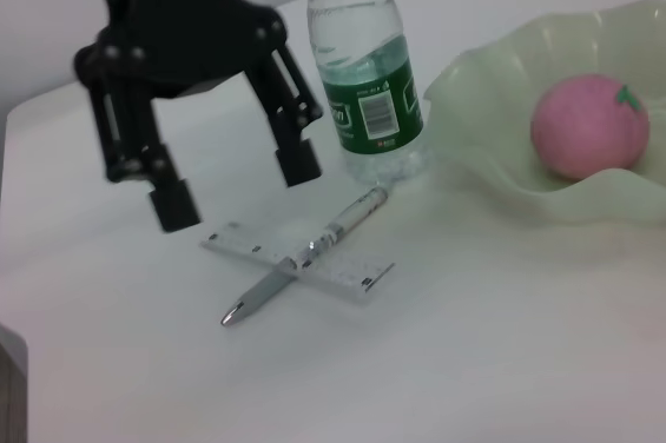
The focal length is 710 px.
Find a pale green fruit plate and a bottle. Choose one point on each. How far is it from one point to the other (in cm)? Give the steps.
Pale green fruit plate: at (505, 85), depth ≈ 49.9 cm
Bottle: at (363, 72), depth ≈ 43.7 cm
Gap across the image ≈ 10.1 cm
Depth gap = 49.9 − 43.7 = 6.2 cm
Total distance = √(gap across the image² + depth gap²) = √(10.1² + 6.2²) = 11.9 cm
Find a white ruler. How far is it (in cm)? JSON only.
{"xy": [351, 275], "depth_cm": 41.4}
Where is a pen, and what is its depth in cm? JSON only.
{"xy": [305, 255], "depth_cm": 43.0}
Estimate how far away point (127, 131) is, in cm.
28.8
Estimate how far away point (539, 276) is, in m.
0.380
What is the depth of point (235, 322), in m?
0.409
